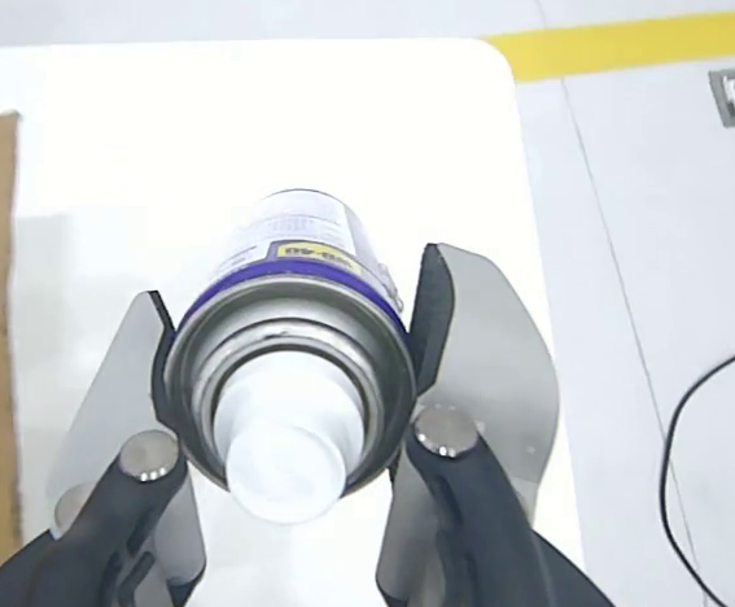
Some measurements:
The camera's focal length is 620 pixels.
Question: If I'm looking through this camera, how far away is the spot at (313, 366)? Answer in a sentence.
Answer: The camera is separated from the spot at (313, 366) by 9.5 centimetres.

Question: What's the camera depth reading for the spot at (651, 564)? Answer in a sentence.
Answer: The camera sees the spot at (651, 564) at a depth of 103.0 centimetres.

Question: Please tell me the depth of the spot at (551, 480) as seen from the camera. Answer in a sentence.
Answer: In this image, the depth of the spot at (551, 480) is roughly 42.8 centimetres.

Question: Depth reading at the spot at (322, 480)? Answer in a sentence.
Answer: The spot at (322, 480) is at a depth of 8.8 centimetres.

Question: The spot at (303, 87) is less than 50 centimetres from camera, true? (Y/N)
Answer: Y

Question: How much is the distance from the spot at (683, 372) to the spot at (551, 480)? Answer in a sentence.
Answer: A string stretched from the spot at (683, 372) to the spot at (551, 480) would measure 78.1 centimetres.

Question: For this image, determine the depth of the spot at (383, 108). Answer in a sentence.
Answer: From the lens, the spot at (383, 108) is about 42.8 centimetres away.

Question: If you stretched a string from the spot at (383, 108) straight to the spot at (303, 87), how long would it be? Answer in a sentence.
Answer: The real-world distance between the spot at (383, 108) and the spot at (303, 87) is approximately 5.7 centimetres.

